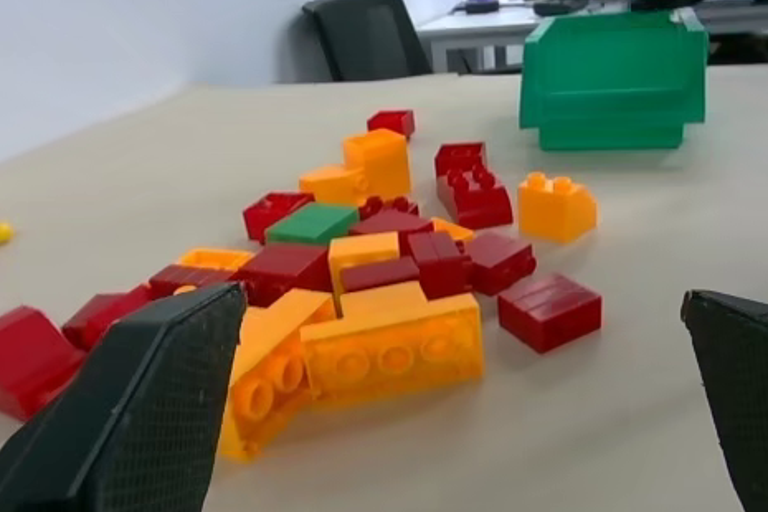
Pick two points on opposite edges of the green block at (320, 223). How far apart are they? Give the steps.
Real span: about 3.9 cm
Opposite edges: (276, 223), (354, 223)
Span in the image = 354 - 276 = 78 px
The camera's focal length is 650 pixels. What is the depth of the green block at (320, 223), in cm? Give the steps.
Depth = focal length * real span / span in the image = 650 * 3.9 / 78 = 32.5 cm
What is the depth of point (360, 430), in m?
0.221
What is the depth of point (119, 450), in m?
0.062
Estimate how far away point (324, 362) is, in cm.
21.9
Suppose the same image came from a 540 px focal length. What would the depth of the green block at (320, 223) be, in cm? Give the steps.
Depth = focal length * real span / span in the image = 540 * 3.9 / 78 = 27.0 cm
